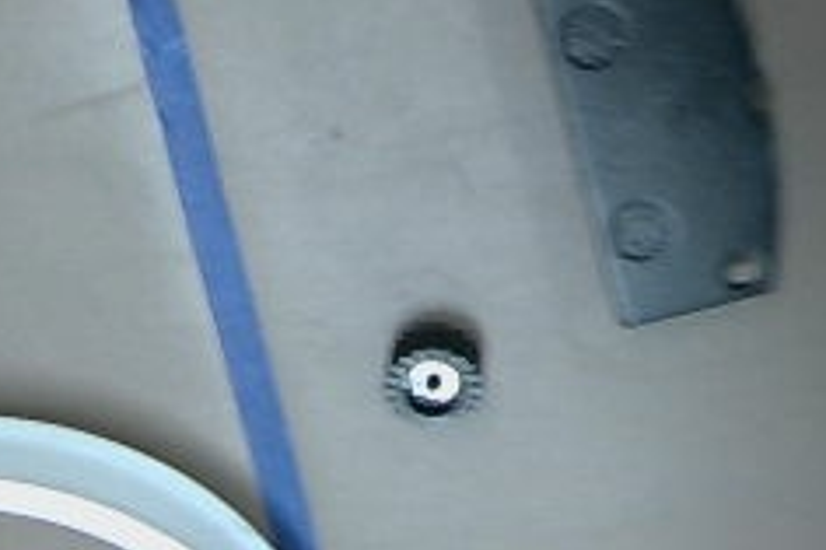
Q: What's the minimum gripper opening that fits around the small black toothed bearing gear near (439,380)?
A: 0.8 inches.
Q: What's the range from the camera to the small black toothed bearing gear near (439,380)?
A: 14.1 inches.
